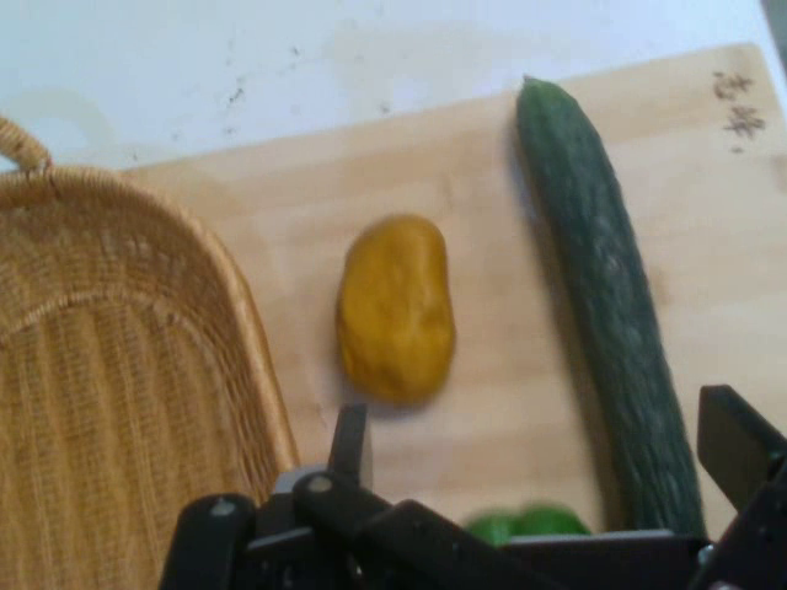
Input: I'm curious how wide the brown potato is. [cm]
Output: 5.7 centimeters wide.
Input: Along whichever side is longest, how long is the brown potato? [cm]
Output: Probably 9.6 centimeters.
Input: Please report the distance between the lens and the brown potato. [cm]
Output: I'd say 35.5 centimeters.
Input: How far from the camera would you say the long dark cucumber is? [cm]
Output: Approximately 35.7 centimeters.
